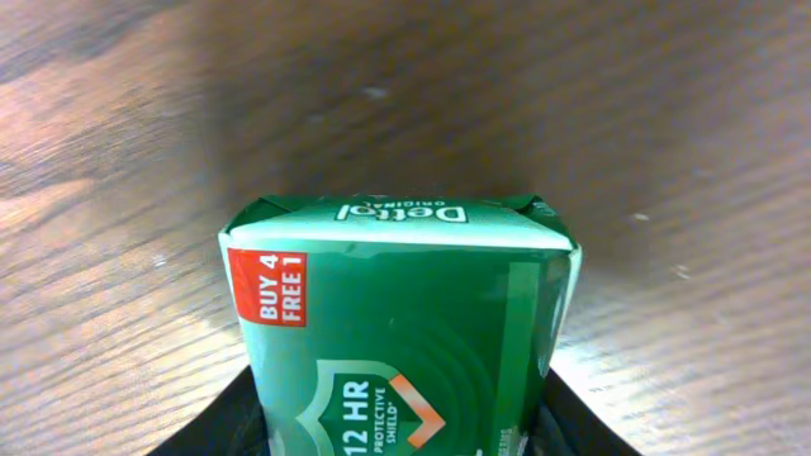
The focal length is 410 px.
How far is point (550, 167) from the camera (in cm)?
8.0
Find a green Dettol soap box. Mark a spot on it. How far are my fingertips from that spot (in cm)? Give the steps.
Where the fingertips would meet: at (400, 377), depth ≈ 9.5 cm
Green Dettol soap box: at (401, 291), depth ≈ 6.0 cm
Ahead = object depth - fingertip depth = 6.0 - 9.5 = -3.5 cm
Right of the fingertips ≈ 0.0 cm
Down from the fingertips ≈ -2.5 cm
Total distance = sqrt(ahead^2 + right^2 + down^2) = sqrt((-3.5)^2 + 0.0^2 + (-2.5)^2) = 4.3 cm
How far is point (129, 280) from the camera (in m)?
0.094
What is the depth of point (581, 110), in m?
0.076
